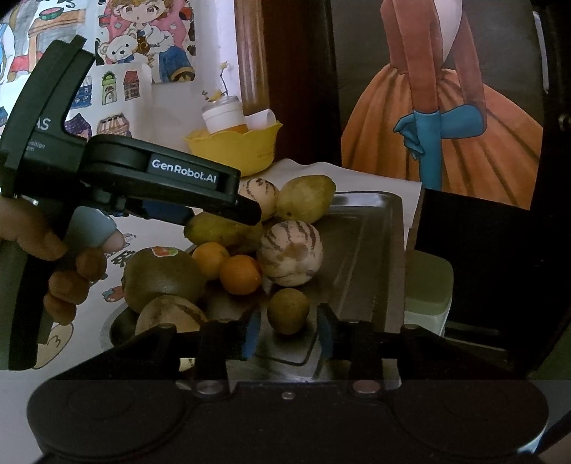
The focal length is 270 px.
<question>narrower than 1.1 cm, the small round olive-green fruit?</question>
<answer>nope</answer>
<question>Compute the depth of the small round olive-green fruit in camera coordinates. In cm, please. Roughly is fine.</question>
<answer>16 cm</answer>
